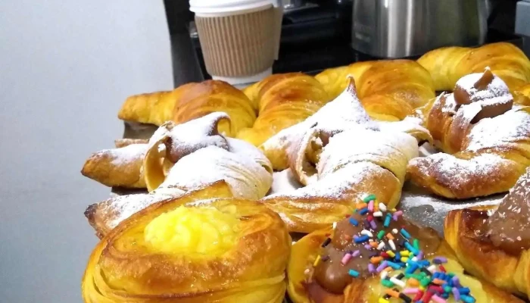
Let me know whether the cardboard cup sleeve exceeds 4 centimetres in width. yes
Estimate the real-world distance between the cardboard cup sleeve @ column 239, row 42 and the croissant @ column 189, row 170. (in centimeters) about 23.6 centimetres
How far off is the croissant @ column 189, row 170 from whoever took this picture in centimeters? about 55.4 centimetres
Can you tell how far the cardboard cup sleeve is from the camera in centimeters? about 75.8 centimetres
